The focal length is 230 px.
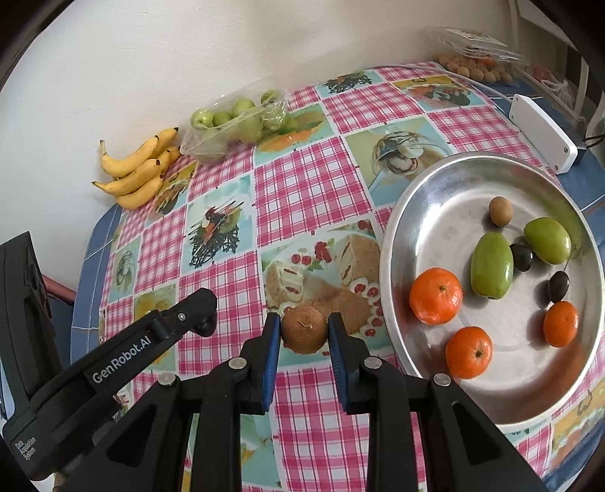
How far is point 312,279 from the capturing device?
0.208 meters

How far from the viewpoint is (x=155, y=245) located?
1.072ft

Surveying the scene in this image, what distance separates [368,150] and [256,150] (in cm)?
16.4

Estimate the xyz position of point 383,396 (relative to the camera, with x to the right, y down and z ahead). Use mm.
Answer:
(26, 42, 61)

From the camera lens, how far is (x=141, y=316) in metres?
0.283

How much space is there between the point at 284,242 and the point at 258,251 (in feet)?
0.100

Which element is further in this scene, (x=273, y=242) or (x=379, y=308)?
(x=273, y=242)

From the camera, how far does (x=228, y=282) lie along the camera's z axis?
0.241 metres

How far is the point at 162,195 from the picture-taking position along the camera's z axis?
389 millimetres

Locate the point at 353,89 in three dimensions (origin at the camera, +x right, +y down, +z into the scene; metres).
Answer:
(0.088, -0.286, 0.305)

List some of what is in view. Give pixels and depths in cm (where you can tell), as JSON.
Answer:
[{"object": "wall", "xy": [188, 49]}, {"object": "open clear pack", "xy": [235, 126]}, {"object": "steel tray", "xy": [434, 204], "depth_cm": 17.8}, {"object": "small brown fruit", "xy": [303, 334], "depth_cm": 11.2}, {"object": "white box", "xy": [543, 132]}, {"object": "clear plastic box", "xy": [472, 49]}]

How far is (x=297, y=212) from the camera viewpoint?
0.244 meters

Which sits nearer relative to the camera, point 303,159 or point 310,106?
point 303,159

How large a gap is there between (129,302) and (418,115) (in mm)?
515

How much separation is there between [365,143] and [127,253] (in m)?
0.450

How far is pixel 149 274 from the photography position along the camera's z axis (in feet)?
1.015

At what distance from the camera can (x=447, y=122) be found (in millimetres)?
214

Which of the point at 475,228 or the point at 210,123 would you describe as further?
the point at 210,123
